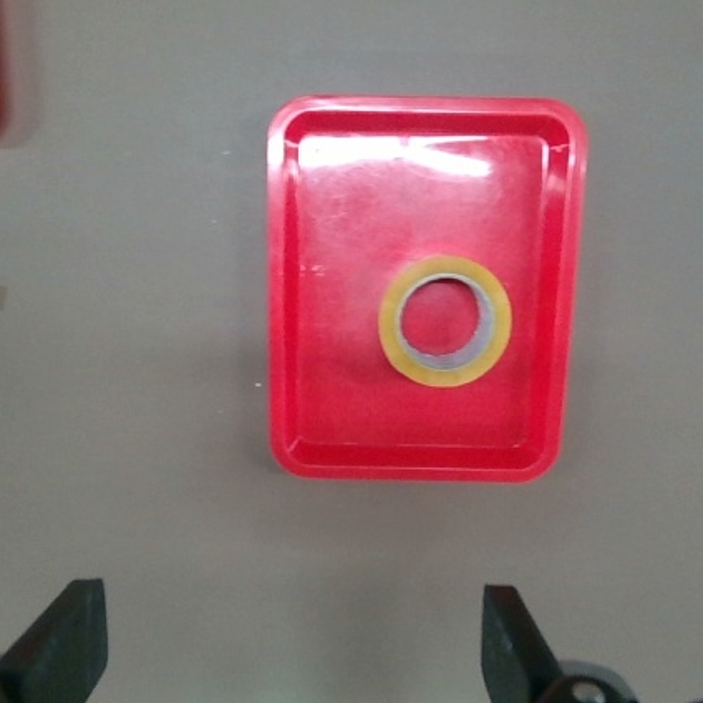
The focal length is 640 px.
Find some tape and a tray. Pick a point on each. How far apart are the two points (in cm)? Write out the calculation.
Tape: pixel (445, 320), depth ~ 58.8 cm
Tray: pixel (340, 297), depth ~ 58.5 cm
Difference across the image ~ 9.8 cm
Depth difference = 58.8 - 58.5 = 0.3 cm
Straight-line distance = sqrt(difference across the image**2 + depth difference**2) = sqrt(9.8**2 + 0.3**2) = 9.8 cm
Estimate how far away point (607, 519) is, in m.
0.62
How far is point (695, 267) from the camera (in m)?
0.57
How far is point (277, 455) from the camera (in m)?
0.59
